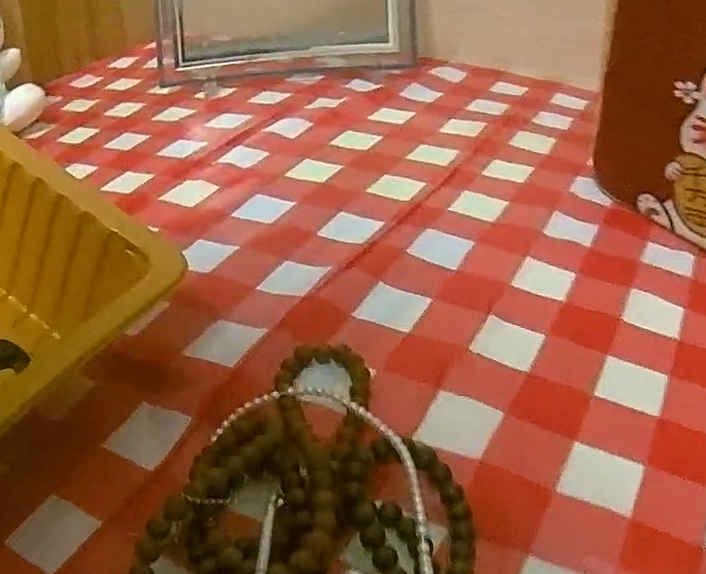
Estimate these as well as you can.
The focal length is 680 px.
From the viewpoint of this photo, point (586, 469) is 9 inches away.
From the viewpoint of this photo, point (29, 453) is 10 inches away.
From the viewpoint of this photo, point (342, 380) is 11 inches away.
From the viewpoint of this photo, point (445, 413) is 10 inches away.
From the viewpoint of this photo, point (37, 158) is 11 inches away.
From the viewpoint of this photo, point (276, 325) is 12 inches away.
